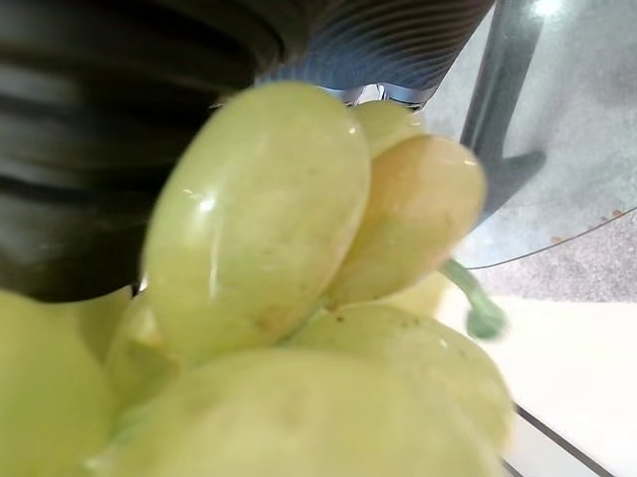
Does the gap between the lens and the spot at [134, 289] exceed 2.9 centimeters? Answer yes or no. -> yes
How far back from the lens is the spot at [513, 177] in centimeters? -> 47.9 centimeters
The spot at [509, 203] further away than the spot at [418, 410]? Answer yes or no. -> yes
How much is the distance from the spot at [367, 454] to the spot at [418, 410] in centimeters? -> 1.9 centimeters
Which one's further back, the spot at [409, 321] or the spot at [291, 178]? -> the spot at [409, 321]
